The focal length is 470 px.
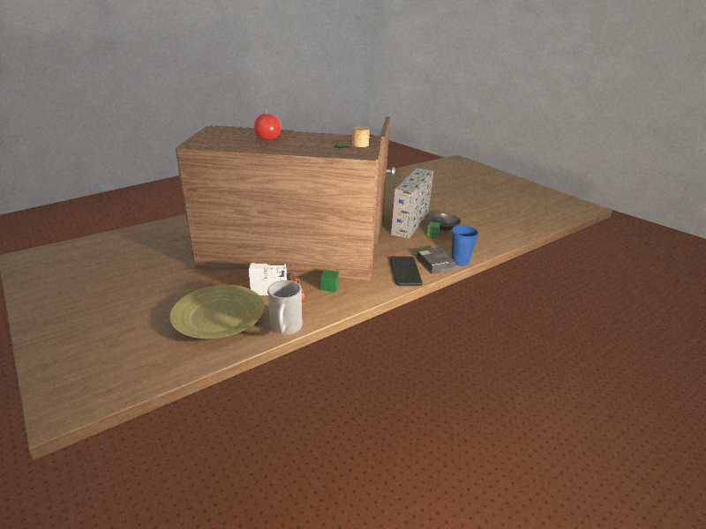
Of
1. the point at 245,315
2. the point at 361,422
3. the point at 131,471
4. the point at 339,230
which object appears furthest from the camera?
the point at 361,422

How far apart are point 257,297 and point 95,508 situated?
1.09 metres

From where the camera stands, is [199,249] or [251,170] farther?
[199,249]

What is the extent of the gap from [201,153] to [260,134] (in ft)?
0.50

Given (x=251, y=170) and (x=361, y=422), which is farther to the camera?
(x=361, y=422)

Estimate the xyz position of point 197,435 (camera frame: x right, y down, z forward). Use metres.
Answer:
(-0.619, 0.678, 1.864)

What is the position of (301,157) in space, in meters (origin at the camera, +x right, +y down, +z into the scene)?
(-0.119, -0.247, 1.080)

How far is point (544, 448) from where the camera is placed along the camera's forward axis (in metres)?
1.87

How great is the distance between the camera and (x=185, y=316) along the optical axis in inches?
41.89

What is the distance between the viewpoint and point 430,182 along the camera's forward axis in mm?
1536

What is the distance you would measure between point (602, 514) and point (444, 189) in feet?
4.23

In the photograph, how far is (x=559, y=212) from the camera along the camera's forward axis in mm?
1674

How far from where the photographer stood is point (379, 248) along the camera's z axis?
1.39 meters

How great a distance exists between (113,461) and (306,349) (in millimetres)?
933

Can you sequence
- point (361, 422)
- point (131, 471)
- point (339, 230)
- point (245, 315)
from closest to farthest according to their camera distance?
point (245, 315) < point (339, 230) < point (131, 471) < point (361, 422)

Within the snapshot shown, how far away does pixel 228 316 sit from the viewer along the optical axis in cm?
107.5

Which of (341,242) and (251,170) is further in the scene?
(341,242)

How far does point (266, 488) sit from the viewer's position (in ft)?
5.50

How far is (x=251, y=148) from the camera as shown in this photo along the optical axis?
1.12 meters

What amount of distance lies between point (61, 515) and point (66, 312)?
93.5cm

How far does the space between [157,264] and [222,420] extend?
3.021ft

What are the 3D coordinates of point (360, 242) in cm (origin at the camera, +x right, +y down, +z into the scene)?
(1.9, -5.4, 117.8)

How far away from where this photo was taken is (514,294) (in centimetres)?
282.1
